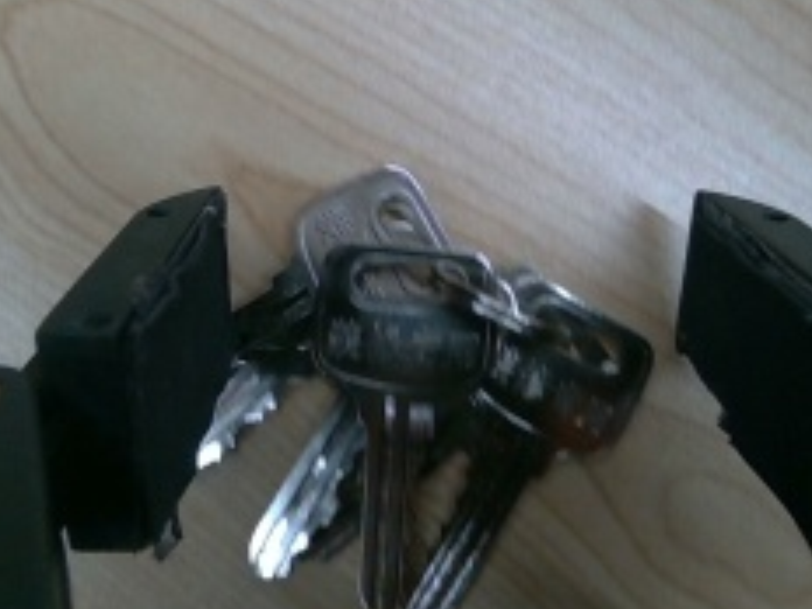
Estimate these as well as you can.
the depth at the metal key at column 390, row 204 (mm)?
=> 111
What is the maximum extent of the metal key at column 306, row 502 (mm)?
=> 26
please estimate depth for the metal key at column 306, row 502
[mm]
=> 109
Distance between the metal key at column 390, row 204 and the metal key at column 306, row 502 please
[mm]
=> 44
